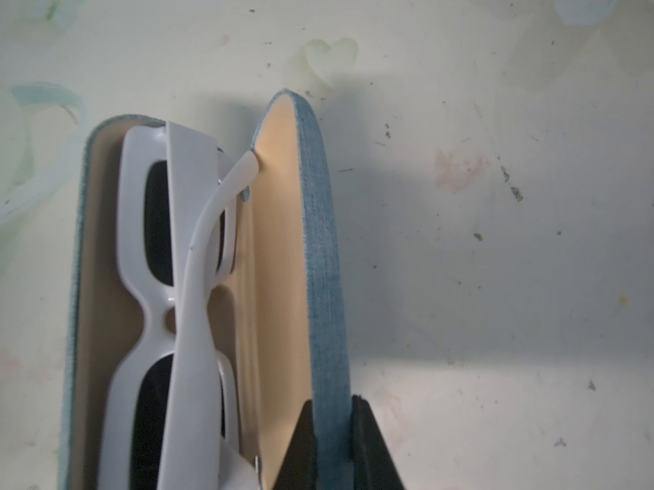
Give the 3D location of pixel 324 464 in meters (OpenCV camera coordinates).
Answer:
(-0.001, 0.053, 0.070)

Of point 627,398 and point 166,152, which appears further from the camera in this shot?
point 627,398

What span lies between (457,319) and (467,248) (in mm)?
38

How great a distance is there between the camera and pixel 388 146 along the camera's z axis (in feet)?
0.557

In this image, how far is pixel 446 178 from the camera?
164 mm

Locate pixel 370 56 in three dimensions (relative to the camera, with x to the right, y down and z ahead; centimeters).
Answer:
(2.9, -11.3, 18.1)

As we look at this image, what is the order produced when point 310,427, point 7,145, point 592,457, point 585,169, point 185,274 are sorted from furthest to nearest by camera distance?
1. point 7,145
2. point 585,169
3. point 592,457
4. point 185,274
5. point 310,427

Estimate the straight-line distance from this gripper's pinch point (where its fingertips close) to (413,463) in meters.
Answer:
0.083

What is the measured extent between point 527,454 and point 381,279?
0.366 feet

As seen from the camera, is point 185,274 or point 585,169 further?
point 585,169

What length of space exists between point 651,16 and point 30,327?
0.421 meters

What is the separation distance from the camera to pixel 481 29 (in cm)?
17.8

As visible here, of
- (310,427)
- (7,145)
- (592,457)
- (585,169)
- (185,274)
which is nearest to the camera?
(310,427)

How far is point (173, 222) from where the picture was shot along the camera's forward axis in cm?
10.2

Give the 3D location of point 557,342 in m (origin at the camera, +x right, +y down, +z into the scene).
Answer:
(0.125, 0.049, 0.144)

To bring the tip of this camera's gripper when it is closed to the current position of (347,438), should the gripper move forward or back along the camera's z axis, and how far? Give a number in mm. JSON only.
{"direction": "back", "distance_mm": 21}

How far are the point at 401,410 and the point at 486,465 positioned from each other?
0.049m

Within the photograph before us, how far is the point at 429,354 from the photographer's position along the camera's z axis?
148mm

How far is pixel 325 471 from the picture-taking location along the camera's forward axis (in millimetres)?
69

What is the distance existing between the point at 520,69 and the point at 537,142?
46mm

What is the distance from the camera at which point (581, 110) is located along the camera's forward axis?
0.538ft

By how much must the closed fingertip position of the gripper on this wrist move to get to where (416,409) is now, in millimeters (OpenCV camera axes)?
(45, 29, 51)

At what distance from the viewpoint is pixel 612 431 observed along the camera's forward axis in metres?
0.135

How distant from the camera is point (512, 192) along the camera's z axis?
159 mm

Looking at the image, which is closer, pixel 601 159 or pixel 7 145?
pixel 601 159

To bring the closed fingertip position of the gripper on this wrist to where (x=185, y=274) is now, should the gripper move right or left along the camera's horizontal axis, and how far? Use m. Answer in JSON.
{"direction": "left", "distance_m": 0.053}
